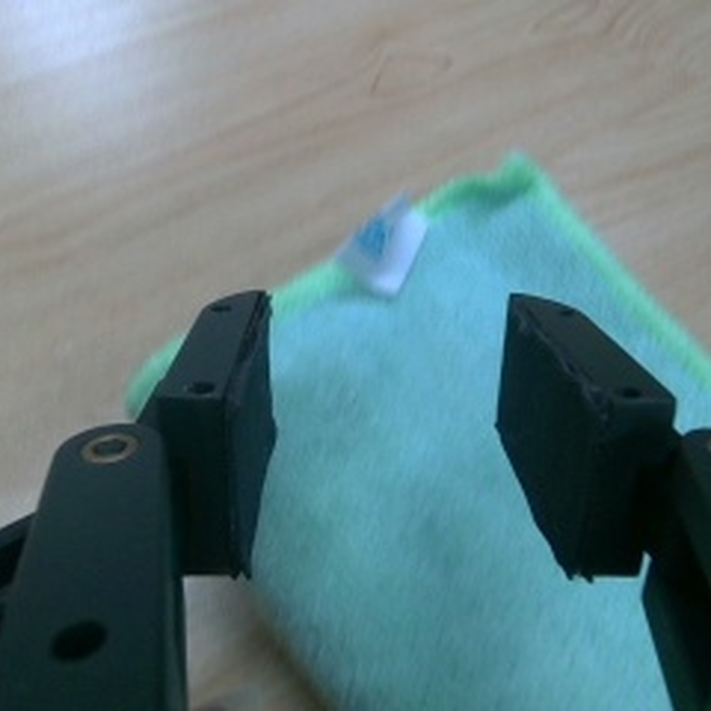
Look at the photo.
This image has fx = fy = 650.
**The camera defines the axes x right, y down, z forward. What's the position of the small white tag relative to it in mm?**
(9, -27, 167)

